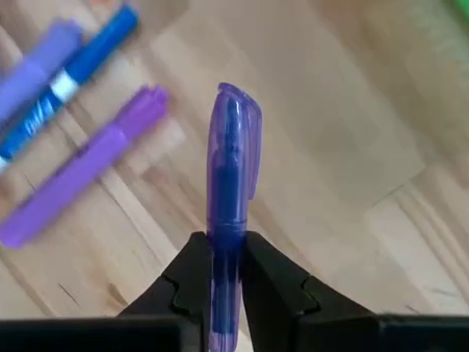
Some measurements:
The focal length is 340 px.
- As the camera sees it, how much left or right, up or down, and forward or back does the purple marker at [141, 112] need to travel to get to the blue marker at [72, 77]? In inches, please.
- 1.5 inches left, 0.8 inches up, 0.2 inches forward
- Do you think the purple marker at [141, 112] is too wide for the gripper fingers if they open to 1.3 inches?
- nope
